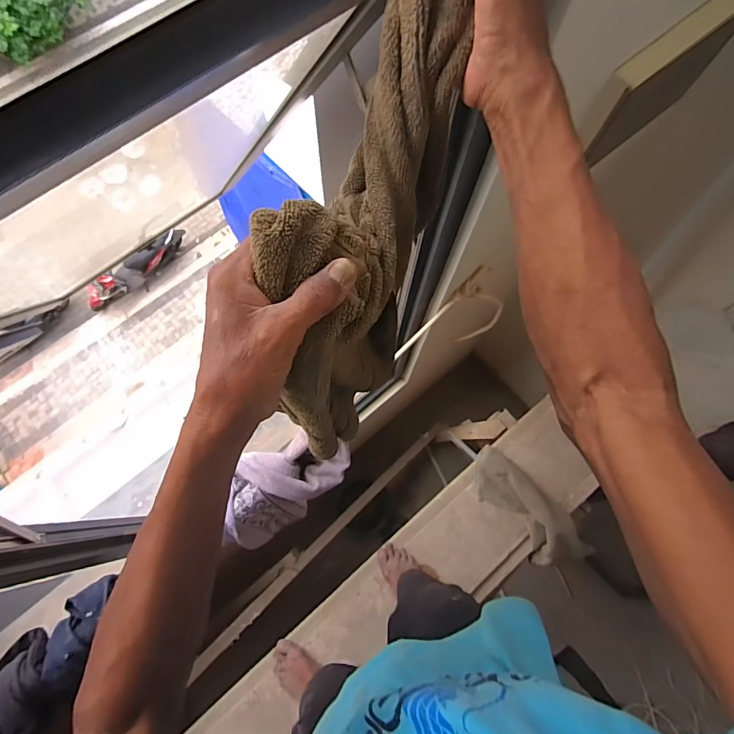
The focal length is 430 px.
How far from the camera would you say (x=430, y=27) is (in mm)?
297

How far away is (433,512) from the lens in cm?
123.9

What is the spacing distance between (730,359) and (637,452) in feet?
4.393

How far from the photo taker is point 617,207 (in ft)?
3.330

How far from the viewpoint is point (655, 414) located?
0.279 meters

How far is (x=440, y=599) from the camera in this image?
2.116 ft

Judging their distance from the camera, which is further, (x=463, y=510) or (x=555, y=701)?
(x=463, y=510)

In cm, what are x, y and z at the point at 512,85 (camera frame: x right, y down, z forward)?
(9.8, -19.1, 28.9)

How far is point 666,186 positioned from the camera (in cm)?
90.5

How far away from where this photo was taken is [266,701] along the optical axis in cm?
109.4

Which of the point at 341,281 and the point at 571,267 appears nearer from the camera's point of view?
the point at 341,281

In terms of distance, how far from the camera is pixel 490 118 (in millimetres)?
315

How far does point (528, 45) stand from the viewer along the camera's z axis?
27.4 centimetres

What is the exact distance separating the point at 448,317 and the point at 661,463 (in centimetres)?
184.4

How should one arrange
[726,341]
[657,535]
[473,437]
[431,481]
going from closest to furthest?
[657,535] → [726,341] → [473,437] → [431,481]

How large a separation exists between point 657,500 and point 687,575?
1.47 inches

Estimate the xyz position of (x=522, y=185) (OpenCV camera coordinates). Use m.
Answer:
(0.110, -0.130, 0.308)

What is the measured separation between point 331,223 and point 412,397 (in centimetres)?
192.7

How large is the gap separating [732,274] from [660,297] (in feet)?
0.673

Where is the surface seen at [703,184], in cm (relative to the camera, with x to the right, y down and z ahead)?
(64.0, -35.1, 84.3)

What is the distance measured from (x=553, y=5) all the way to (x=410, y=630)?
0.727 m

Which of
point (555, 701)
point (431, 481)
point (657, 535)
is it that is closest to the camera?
point (657, 535)
